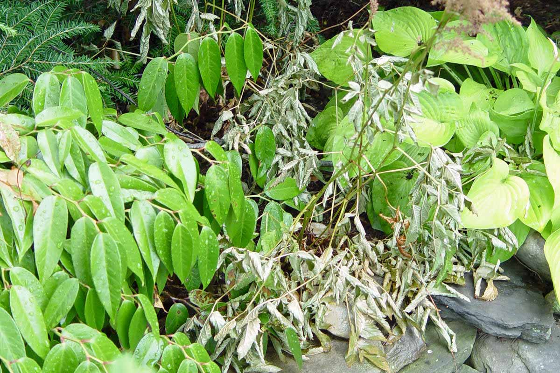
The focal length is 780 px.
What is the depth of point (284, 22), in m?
1.549
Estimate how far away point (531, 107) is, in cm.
155.6
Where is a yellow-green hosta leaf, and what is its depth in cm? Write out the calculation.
Position in the image: (495, 198)
Edges: (471, 227), (515, 176)
Size in pixels = sqrt((515 - 471)**2 + (227 - 176)**2) = 67 px
Actual size ~ 12.1 cm
Depth = focal length * actual size / size in pixels = 780 * 12.1 / 67 = 140.9 cm
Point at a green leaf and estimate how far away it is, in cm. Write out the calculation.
Position in the image: (107, 272)
Edges: (102, 233), (111, 319)
Size in pixels = sqrt((111 - 102)**2 + (319 - 233)**2) = 86 px
Actual size ~ 11.4 cm
Depth = focal length * actual size / size in pixels = 780 * 11.4 / 86 = 103.4 cm
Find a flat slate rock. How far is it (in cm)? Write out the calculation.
Position in the image: (505, 308)
Edges: (434, 300), (551, 312)
Size in pixels = sqrt((551 - 434)**2 + (312 - 300)**2) = 118 px
Actual size ~ 22.1 cm
Depth = focal length * actual size / size in pixels = 780 * 22.1 / 118 = 146.1 cm
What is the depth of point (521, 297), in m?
1.514
